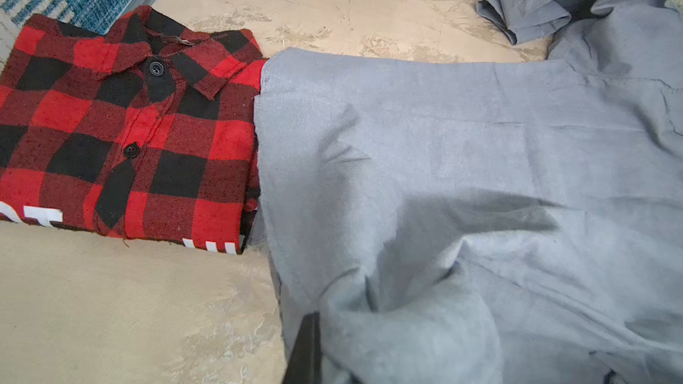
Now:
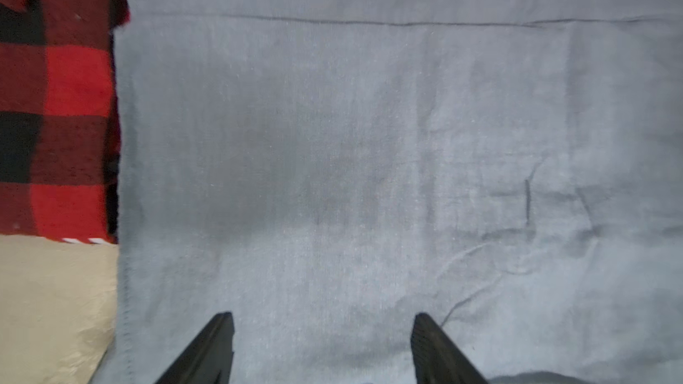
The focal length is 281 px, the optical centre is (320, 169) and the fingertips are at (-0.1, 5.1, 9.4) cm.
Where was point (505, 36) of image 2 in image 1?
[483, 128]
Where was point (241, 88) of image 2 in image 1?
[328, 133]
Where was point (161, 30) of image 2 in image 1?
[281, 99]
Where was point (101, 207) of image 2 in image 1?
[238, 219]
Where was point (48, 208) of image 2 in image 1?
[203, 217]
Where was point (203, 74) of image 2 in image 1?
[306, 123]
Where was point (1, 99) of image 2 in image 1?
[185, 147]
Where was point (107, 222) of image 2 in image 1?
[240, 230]
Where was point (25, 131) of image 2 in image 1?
[197, 166]
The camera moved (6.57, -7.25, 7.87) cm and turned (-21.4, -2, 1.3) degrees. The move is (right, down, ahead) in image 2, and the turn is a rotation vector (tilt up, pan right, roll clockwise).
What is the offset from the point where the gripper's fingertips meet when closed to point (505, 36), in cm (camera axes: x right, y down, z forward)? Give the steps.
Same point in image 1: (483, 128)
Lens distortion: small, but non-square pixels can throw off triangulation
Estimated depth ≈ 20.4 cm
Right of the camera ≈ 13.6 cm
Down from the camera ≈ -9.1 cm
From the fingertips = (right, down, depth) − fingertips = (13.6, -9.1, 20.4) − (-0.1, 5.1, 9.4) = (13.7, -14.2, 11.0) cm
Between the fingers? no
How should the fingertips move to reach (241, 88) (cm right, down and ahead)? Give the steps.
Same point in image 1: (328, 133)
Lens distortion: small
Corrected for the turn = (328, 133) rotated by (21.4, 2, -1.3) degrees = (337, 15)
Disparity in x = 337 − 241 = 96 px
Pixels from centre = 337 − 320 = 17 px
Depth = (focal length × move right − pixels from centre × move ahead) / disparity = (281 × 6.57 − 17 × 7.87) / 96 = (1846.17 − 133.79) / 96 = 1712.38 / 96 = 17.8 cm
Right of the camera ≈ -5.0 cm
Down from the camera ≈ -4.8 cm
From the fingertips = (right, down, depth) − fingertips = (-5.0, -4.8, 17.8) − (-0.1, 5.1, 9.4) = (-4.9, -9.9, 8.4) cm
Between the fingers? no
